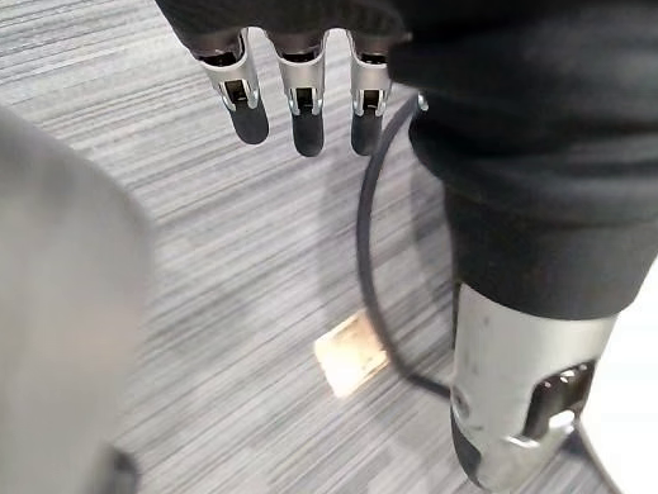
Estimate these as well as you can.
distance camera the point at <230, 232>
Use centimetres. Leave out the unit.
58.5
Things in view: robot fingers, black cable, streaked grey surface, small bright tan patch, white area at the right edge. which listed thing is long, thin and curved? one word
Cable
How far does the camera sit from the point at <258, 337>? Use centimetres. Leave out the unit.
58.6
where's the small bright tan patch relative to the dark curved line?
The tan patch is right next to the dark curved line, on its left side.
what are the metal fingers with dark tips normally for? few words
Gripping and handling objects
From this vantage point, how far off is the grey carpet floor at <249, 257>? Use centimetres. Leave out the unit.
59.1
